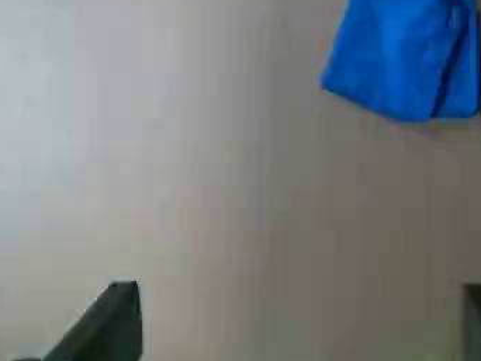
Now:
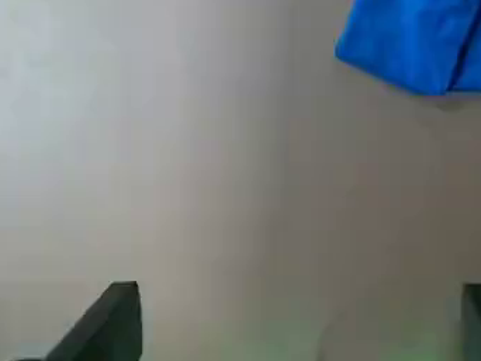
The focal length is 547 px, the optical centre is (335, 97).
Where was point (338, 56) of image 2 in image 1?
[324, 88]
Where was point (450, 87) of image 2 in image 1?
[434, 114]
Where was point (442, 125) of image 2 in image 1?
[429, 151]
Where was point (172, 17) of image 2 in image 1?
[162, 55]
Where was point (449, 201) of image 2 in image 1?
[439, 226]
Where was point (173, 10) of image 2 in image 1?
[163, 48]
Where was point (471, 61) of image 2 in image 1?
[454, 87]
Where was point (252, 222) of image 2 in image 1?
[246, 253]
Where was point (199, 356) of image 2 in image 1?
out of view
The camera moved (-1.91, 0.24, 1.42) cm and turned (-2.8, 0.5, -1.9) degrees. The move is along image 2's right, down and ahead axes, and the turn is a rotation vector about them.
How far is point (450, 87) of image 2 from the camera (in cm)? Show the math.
In image 1: (434, 114)
Lens distortion: small
Without the rotation = (434, 114) rotated by (2.8, -0.5, 1.9) degrees = (429, 90)
Disparity in x = 429 − 450 = -21 px
Pixels from centre = 429 − 335 = 94 px
Depth = (focal length × move right − pixels from centre × move ahead) ÷ disparity = (547 × (-1.91) − 94 × 1.42) ÷ (-21) = (-1044.77 − 133.48) ÷ (-21) = -1178.25 ÷ (-21) = 56.1 cm
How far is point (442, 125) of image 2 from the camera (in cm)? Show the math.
In image 1: (429, 151)
Lens distortion: small
Without the rotation = (429, 151) rotated by (2.8, -0.5, 1.9) degrees = (422, 127)
Disparity in x = 422 − 442 = -20 px
Pixels from centre = 422 − 335 = 87 px
Depth = (focal length × move right − pixels from centre × move ahead) ÷ disparity = (547 × (-1.91) − 87 × 1.42) ÷ (-20) = (-1044.77 − 123.54) ÷ (-20) = -1168.31 ÷ (-20) = 58.4 cm
